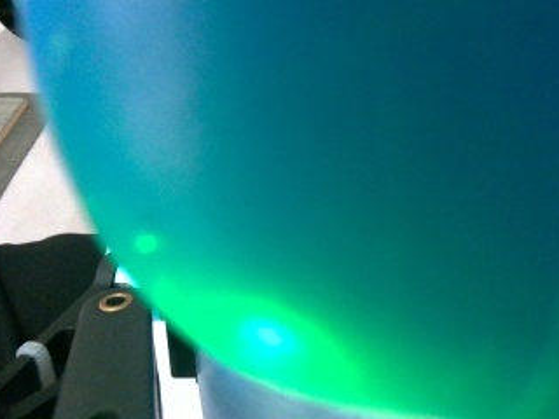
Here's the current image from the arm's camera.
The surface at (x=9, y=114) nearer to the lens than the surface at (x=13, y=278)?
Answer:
nope
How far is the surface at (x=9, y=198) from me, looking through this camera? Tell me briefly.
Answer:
The surface at (x=9, y=198) appears at a camera distance of 124 cm.
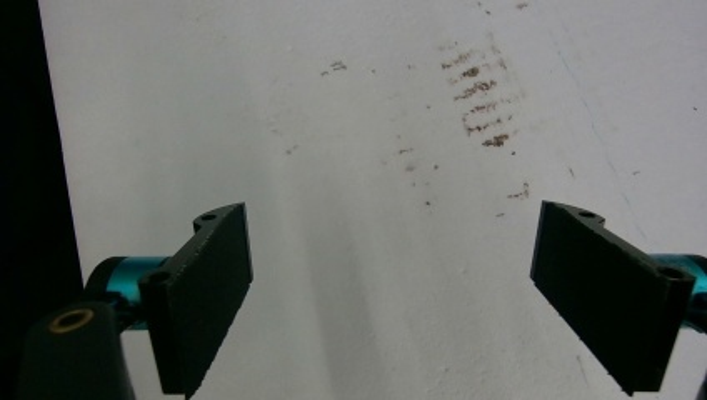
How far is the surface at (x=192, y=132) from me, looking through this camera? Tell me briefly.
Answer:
The surface at (x=192, y=132) appears at a camera distance of 21 cm.
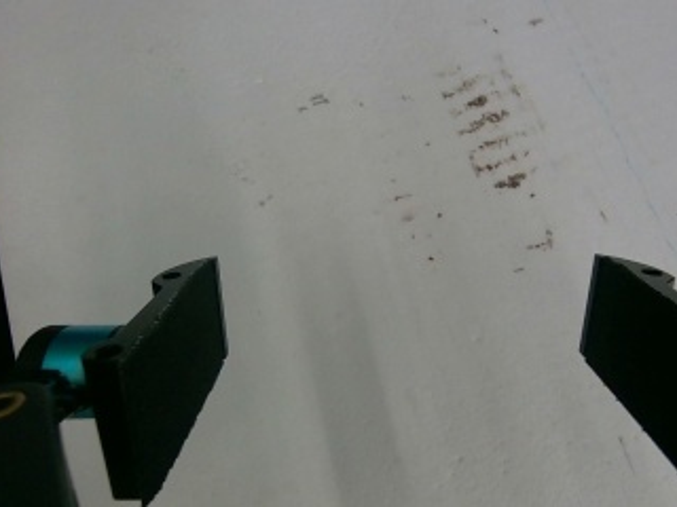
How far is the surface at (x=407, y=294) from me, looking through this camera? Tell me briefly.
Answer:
The surface at (x=407, y=294) appears at a camera distance of 21 cm.
